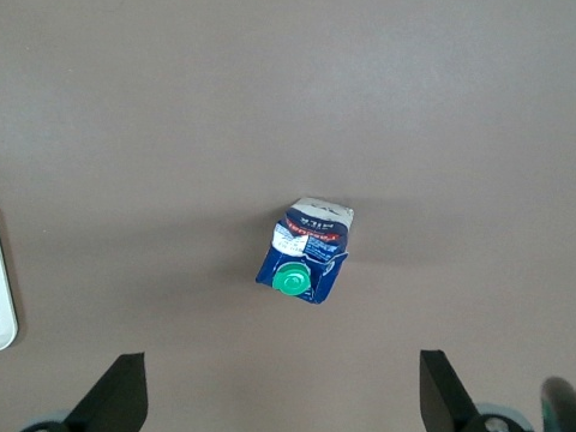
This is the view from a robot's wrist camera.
Camera-to-point (226, 384) range?
Answer: Depth: 689 mm.
From where the camera stands, is the milk seen at (307, 251) or point (40, 106) closer?
Answer: The milk seen at (307, 251).
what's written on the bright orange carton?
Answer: there's no bright orange carton here, the one in view is mostly dark blue and white.
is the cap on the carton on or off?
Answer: the cap is on the carton.
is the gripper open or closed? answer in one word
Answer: open
Give the depth of point (126, 249) relative to the camera.
Answer: 662 mm.
